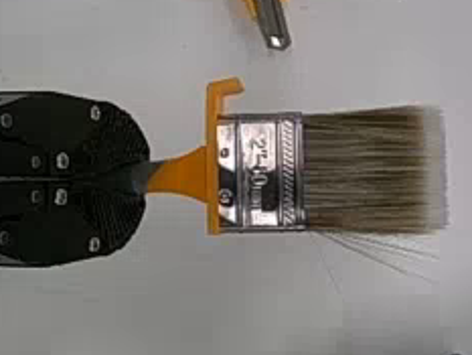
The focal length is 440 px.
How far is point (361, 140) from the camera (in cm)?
17.8
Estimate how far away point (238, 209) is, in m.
0.18
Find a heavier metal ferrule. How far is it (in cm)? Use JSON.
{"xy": [260, 138], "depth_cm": 17.9}
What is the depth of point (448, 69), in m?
0.41
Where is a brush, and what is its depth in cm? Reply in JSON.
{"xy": [331, 173], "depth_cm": 17.8}
